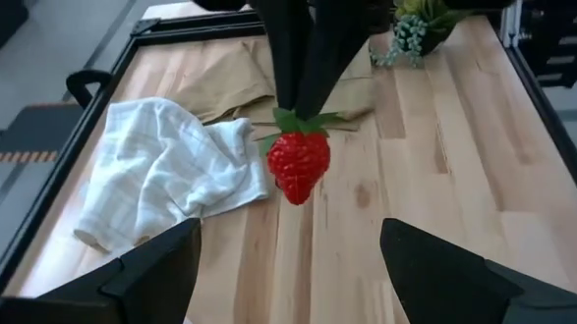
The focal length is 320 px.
How far the fingers are from the red toy strawberry?
Options: 6.3 centimeters | 4.0 centimeters
6.3 centimeters
